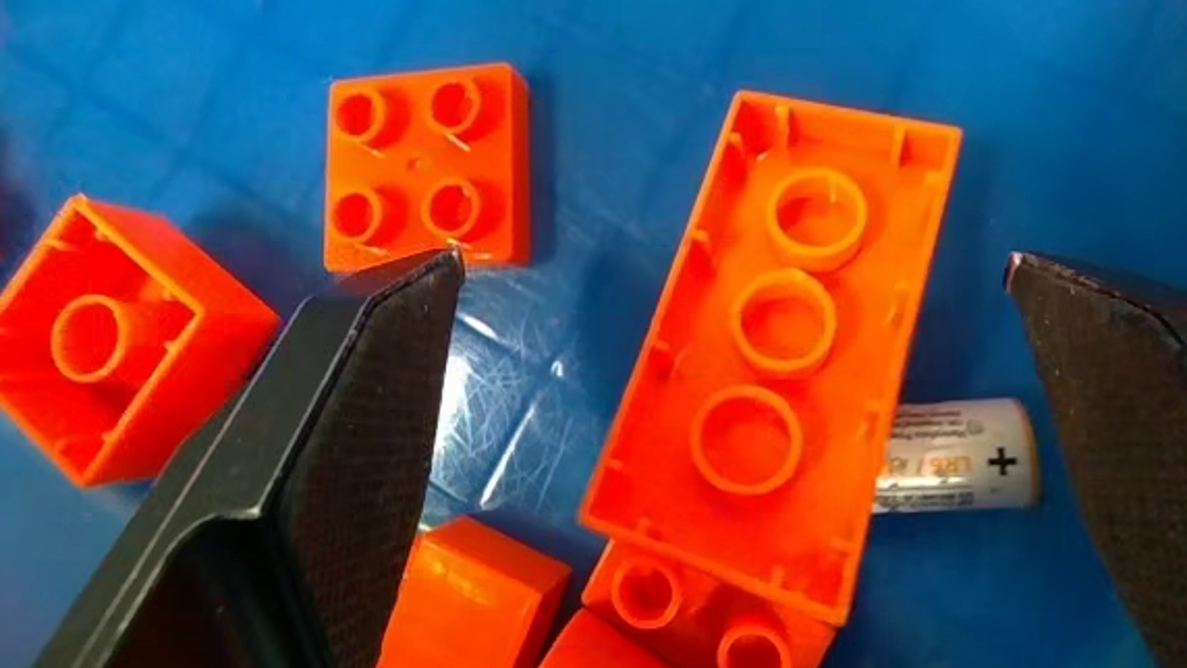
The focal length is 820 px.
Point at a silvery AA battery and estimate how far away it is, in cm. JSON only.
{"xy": [961, 453], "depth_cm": 10.4}
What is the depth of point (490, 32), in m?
0.146
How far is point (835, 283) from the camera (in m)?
0.107
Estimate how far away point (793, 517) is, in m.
0.099
